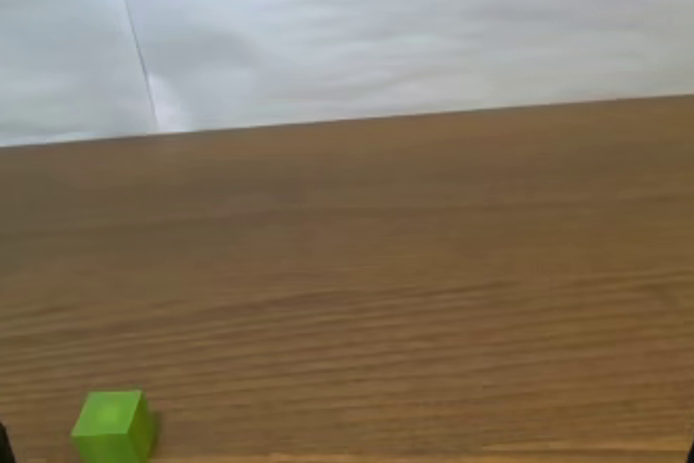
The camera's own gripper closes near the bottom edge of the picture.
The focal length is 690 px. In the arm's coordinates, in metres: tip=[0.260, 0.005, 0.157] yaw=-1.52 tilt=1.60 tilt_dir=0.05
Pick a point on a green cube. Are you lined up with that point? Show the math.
Green cube: at (112, 430)
Where the gripper would land if lowered straight down: below the image
Error right in the image ≈ -0.131 m
Error up in the image ≈ 0.139 m
Image right, in the arm's axes = (cos(yaw), sin(yaw)) = (cos(-1.52), sin(-1.52)) = (0.051, -0.999)
Image up, in the arm's axes = (-sin(yaw), cos(yaw)) = (0.999, 0.051)
Move = error right × image right + error up × image up = -0.131 × (0.051, -0.999) + 0.139 × (0.999, 0.051) = (0.132, 0.138) m
New position = tip + move = (0.260, 0.005) + (0.132, 0.138) = (0.392, 0.143) m
Length of the move = √(0.132² + 0.138²) = 0.191 m
Lined up (within 0.02 m)? 0.191 ≥ 0.02, so no
